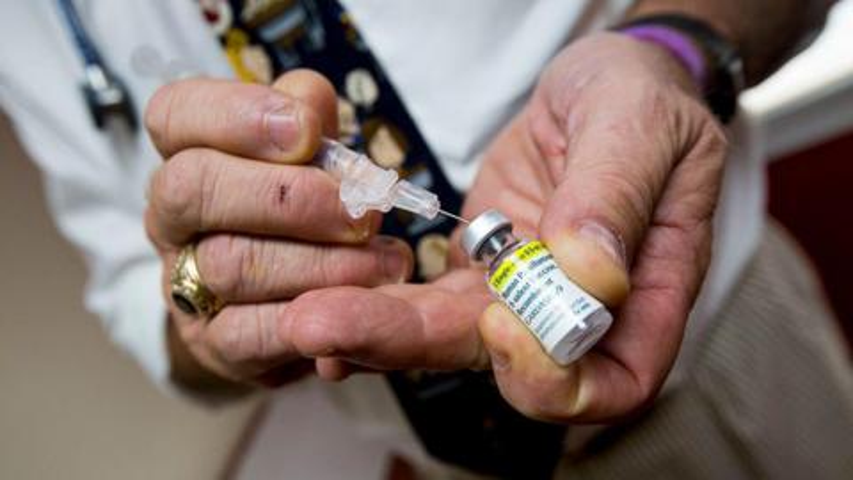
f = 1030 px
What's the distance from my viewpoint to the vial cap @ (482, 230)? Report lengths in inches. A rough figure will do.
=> 9
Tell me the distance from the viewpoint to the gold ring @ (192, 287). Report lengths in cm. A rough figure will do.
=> 28
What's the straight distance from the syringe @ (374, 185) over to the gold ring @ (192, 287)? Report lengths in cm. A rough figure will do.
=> 6
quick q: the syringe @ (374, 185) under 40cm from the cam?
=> yes
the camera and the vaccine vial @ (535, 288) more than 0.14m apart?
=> yes
